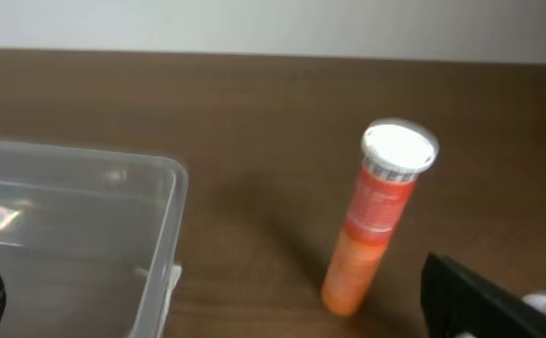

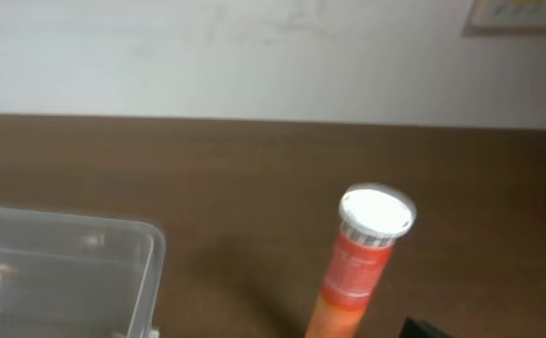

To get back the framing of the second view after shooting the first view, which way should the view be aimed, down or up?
up

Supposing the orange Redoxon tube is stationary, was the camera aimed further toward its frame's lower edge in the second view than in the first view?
no

